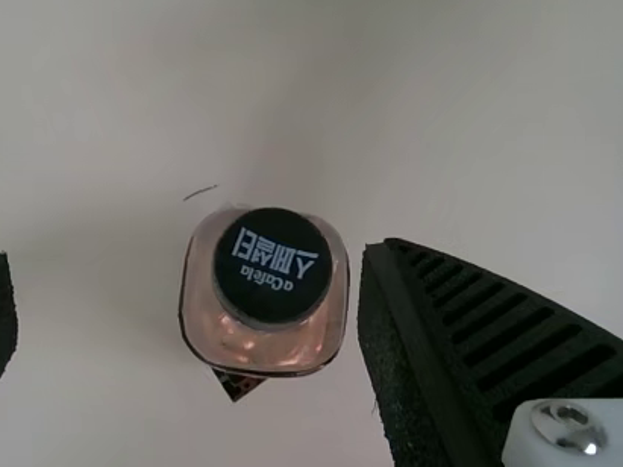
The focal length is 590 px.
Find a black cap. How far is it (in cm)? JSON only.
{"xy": [272, 267], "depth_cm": 19.6}
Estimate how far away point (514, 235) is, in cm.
36.2
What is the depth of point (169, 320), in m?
0.350
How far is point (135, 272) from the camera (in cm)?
35.8
